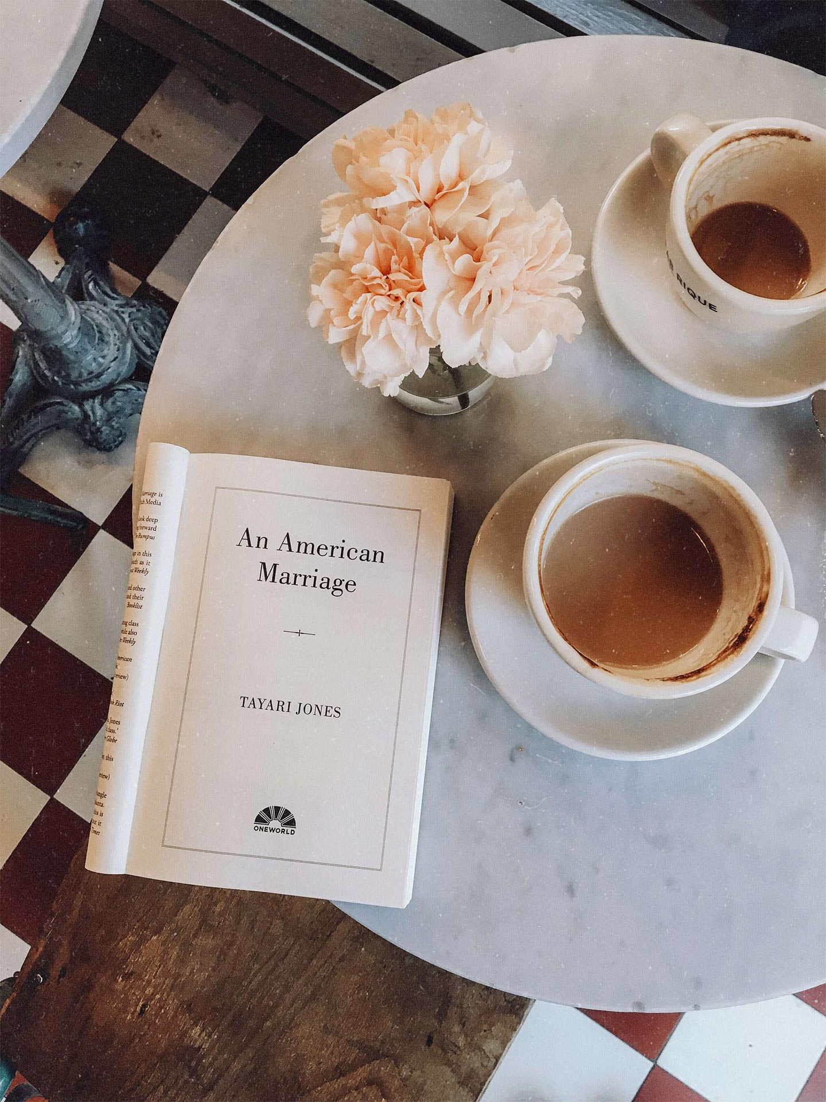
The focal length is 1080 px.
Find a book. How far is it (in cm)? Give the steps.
Position in the image: (275, 678)
Edge pixels: (245, 886), (304, 463)
Apparent size = sqrt((304 - 245)^2 + (886 - 463)^2) = 427 px
True size: about 19.8 cm
Depth = focal length * true size / apparent size = 1080 * 19.8 / 427 = 50.1 cm
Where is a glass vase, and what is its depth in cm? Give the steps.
Position in the image: (444, 387)
Edge pixels: (396, 396), (493, 380)
Apparent size = sqrt((493 - 396)^2 + (396 - 380)^2) = 98 px
True size: about 4.7 cm
Depth = focal length * true size / apparent size = 1080 * 4.7 / 98 = 51.8 cm
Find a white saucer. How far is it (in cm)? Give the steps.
Position in the image: (555, 678)
Edge pixels: (474, 548), (694, 748)
Apparent size = sqrt((694 - 474)^2 + (748 - 548)^2) = 297 px
True size: about 13.4 cm
Depth = focal length * true size / apparent size = 1080 * 13.4 / 297 = 48.7 cm
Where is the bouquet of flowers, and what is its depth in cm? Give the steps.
Position in the image: (440, 256)
Edge pixels: (351, 139), (530, 372)
Apparent size = sqrt((530 - 351)^2 + (372 - 139)^2) = 294 px
True size: about 11.2 cm
Depth = focal length * true size / apparent size = 1080 * 11.2 / 294 = 41.1 cm
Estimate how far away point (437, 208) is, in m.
0.408
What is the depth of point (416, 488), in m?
0.505
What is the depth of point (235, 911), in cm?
62.3
